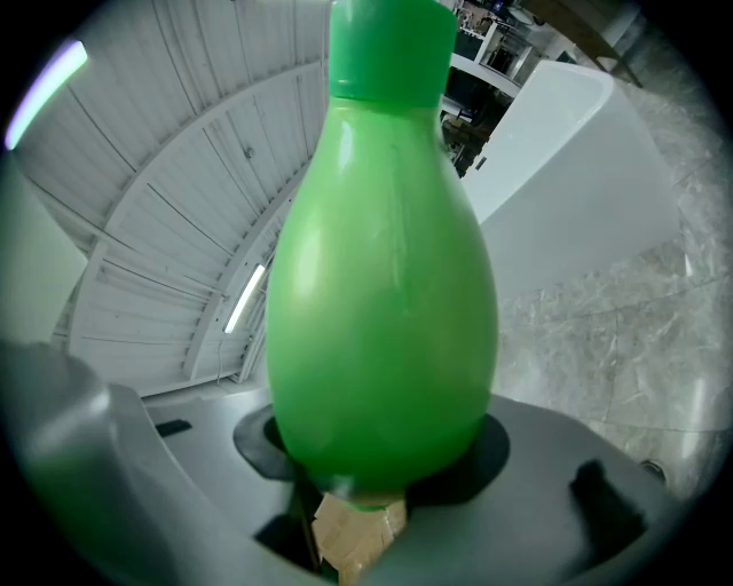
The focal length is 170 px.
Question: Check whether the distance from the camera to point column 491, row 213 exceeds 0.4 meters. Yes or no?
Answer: yes

